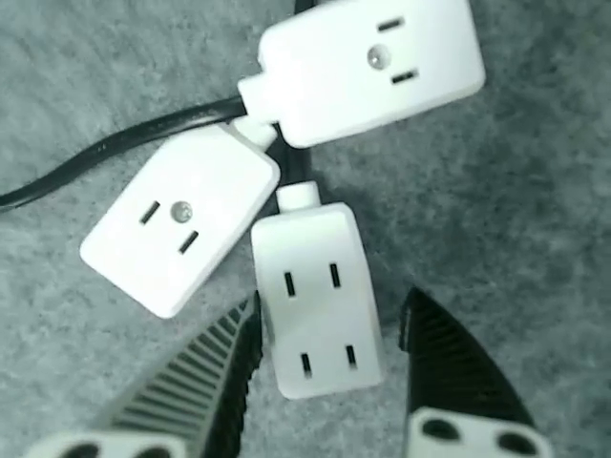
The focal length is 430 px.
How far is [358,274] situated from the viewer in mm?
112

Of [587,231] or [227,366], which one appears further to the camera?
[587,231]

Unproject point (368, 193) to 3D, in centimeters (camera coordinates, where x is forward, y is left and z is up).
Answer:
(12.9, -1.9, 1.1)

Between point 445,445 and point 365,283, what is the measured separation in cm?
4.8

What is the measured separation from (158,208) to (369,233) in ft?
0.200

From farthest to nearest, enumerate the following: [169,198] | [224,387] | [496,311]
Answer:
[496,311] → [169,198] → [224,387]

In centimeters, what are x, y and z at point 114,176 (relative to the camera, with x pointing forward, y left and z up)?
(13.2, 5.8, 1.7)

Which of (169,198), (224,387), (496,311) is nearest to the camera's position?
(224,387)

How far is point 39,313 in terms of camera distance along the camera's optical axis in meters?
0.141

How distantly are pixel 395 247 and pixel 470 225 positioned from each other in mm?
23

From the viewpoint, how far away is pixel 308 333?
113mm

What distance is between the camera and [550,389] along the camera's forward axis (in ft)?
0.443

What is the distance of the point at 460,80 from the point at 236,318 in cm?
8.1

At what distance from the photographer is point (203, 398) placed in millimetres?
86

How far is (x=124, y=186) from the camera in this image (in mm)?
132

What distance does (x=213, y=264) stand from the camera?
0.369 ft

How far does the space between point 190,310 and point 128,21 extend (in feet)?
0.289

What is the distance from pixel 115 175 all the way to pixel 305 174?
0.192 ft

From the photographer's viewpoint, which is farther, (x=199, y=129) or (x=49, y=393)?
(x=49, y=393)

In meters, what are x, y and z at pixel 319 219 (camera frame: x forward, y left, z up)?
(0.112, -0.004, 0.003)

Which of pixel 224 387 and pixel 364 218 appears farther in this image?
pixel 364 218

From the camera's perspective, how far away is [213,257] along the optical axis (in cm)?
11.2

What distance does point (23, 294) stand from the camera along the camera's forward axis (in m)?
0.140
